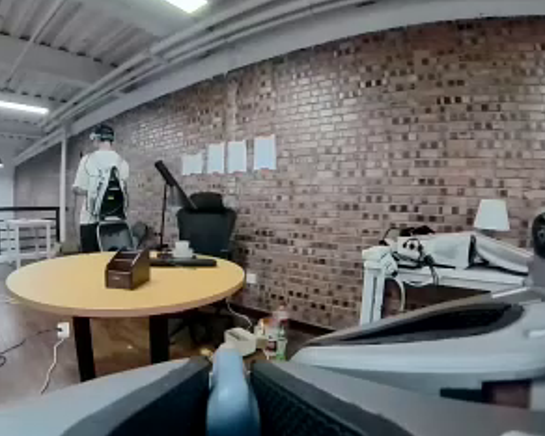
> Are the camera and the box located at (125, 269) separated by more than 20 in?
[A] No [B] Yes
[B] Yes
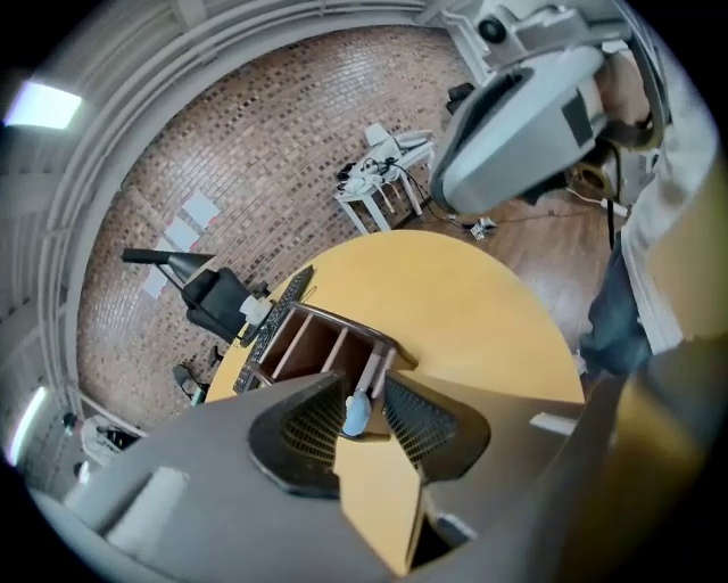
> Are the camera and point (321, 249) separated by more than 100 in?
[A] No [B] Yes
[A] No
